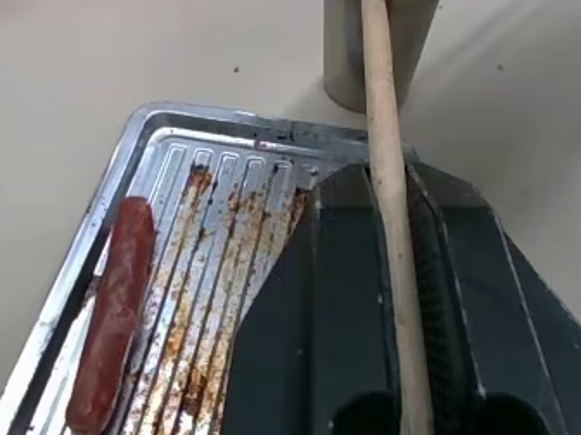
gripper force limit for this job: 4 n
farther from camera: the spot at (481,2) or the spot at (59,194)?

The spot at (481,2).

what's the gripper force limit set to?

4 n

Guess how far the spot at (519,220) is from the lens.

~302 mm.

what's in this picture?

a dark gripper with a wooden stick between its jaws, over a stained metal tray holding a sausage-like item, with a metallic container behind.

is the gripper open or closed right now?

mostly closed, around a wooden stick

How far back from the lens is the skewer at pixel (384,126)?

~99 mm.

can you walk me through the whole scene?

a dark gripper comes in from the bottom right with a long, light wooden stick running between its jaws. to the left is a ridged metal tray with brown, burnt-looking stains and a reddish-brown sausage-shaped item on it. a metallic cup-like container stands behind the stick on a pale surface.

